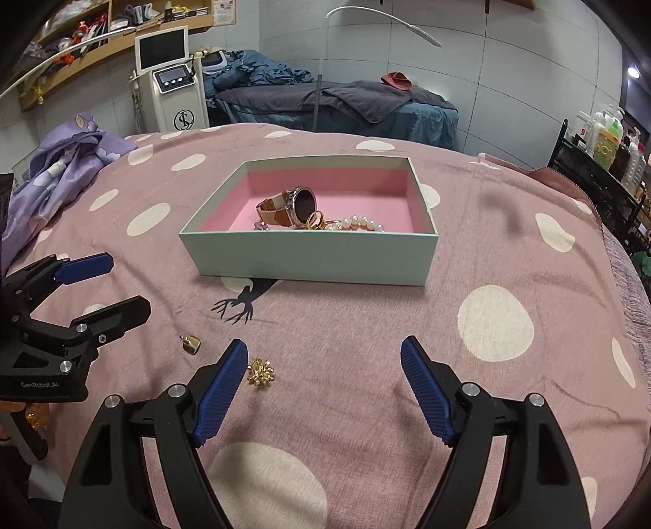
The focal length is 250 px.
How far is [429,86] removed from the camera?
1012 millimetres

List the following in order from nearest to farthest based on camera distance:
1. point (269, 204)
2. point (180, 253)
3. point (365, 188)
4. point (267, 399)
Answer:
point (267, 399)
point (180, 253)
point (269, 204)
point (365, 188)

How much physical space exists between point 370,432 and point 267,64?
209.0 cm

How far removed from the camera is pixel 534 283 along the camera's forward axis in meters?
0.168

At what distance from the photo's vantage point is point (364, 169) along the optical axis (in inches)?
10.48

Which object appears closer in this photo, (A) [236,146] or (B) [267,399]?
(B) [267,399]

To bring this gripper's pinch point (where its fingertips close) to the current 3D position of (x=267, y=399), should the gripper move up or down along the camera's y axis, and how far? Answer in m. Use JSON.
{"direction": "down", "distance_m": 0.036}

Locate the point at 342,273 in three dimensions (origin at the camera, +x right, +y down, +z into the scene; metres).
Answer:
(0.013, -0.001, 0.185)

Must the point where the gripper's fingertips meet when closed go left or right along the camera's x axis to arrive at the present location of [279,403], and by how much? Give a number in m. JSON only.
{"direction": "left", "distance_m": 0.027}

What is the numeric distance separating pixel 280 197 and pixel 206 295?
13.8cm

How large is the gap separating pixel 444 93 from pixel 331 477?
1.533m

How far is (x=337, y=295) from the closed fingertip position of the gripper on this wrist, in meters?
0.060

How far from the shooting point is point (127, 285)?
190 mm

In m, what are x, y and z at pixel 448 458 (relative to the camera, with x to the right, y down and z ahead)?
(0.065, 0.097, 0.093)

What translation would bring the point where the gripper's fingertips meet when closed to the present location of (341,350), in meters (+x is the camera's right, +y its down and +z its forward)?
(0.009, 0.012, 0.024)

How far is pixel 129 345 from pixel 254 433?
125 millimetres

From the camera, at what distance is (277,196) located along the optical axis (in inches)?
10.51

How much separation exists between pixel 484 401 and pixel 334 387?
8.9 centimetres

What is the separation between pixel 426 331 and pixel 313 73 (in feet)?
7.224

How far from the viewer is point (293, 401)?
12.8 centimetres

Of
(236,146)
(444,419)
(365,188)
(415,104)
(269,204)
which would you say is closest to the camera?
(444,419)

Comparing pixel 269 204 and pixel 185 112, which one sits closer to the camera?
pixel 269 204

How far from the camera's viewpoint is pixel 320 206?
0.273 m

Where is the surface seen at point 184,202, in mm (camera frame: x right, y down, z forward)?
(-190, -97, 290)

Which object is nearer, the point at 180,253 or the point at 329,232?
the point at 329,232

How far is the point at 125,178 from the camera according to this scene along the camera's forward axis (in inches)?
14.65

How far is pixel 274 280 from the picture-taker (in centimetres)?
20.0
